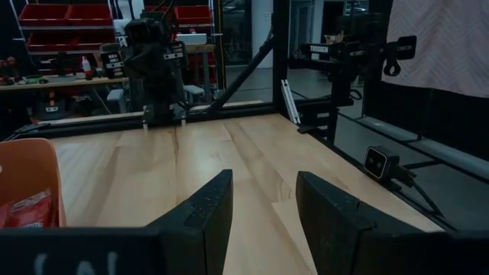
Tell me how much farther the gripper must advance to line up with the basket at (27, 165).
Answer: Close to 0.206 metres.
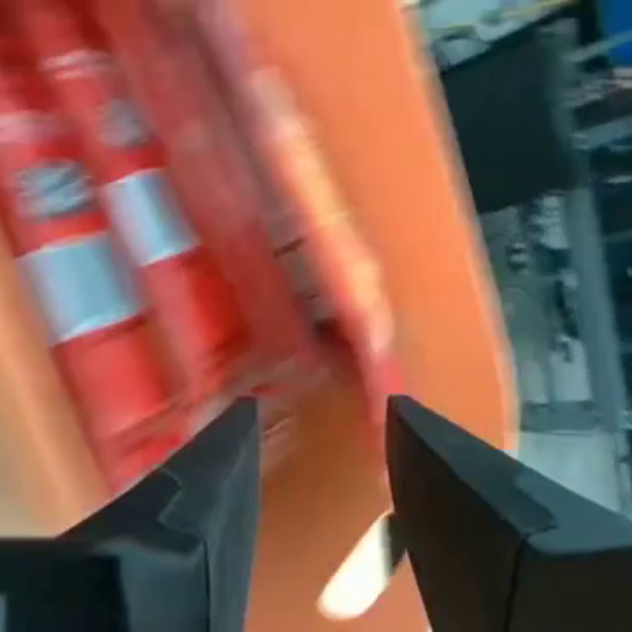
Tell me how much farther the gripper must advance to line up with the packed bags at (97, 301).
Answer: Close to 0.066 metres.
